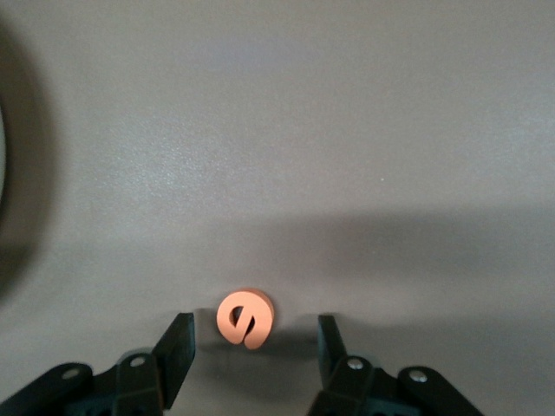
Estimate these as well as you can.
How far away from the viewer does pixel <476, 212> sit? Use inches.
5.9 in
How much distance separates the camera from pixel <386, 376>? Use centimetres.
11.3 cm
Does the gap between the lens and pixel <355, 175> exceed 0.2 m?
no
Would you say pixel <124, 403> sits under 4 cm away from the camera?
no
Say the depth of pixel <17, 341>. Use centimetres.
17.1 cm
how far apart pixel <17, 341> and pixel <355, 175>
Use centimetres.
19.0 cm
